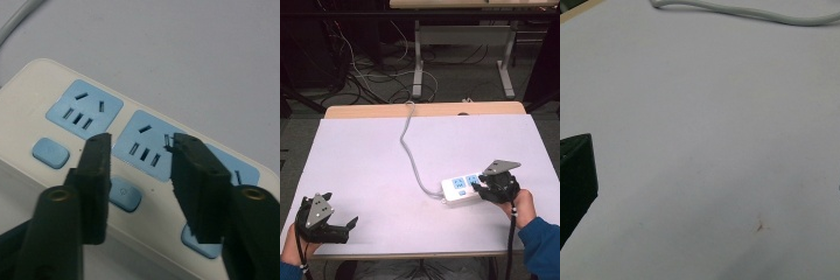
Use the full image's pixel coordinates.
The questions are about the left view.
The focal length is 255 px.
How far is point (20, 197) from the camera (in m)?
0.147
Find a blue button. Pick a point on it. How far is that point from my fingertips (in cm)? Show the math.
Where the fingertips would meet: at (139, 154), depth: about 11.2 cm
Blue button: at (124, 195), depth: about 12.3 cm
Forward = object depth - fingertip depth = 12.3 - 11.2 = 1.1 cm
Right of the fingertips: about -0.7 cm
Down from the fingertips: about 2.0 cm
Straight-line distance = sqrt(forward^2 + right^2 + down^2) = sqrt(1.1^2 + (-0.7)^2 + 2.0^2) = 2.4 cm
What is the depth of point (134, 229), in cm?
11.7
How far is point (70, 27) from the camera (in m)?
0.224
